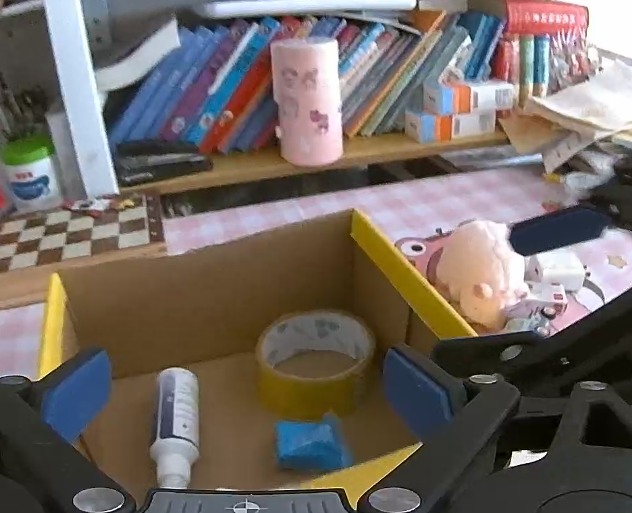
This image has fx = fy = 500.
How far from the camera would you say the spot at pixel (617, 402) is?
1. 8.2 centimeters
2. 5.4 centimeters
1. 8.2 centimeters
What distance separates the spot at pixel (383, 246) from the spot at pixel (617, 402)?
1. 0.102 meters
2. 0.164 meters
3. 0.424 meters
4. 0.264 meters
4. 0.264 meters
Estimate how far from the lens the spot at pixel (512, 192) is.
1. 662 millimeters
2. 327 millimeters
1. 662 millimeters
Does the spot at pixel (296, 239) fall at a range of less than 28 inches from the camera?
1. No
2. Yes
2. Yes
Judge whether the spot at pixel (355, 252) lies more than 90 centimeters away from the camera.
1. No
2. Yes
1. No
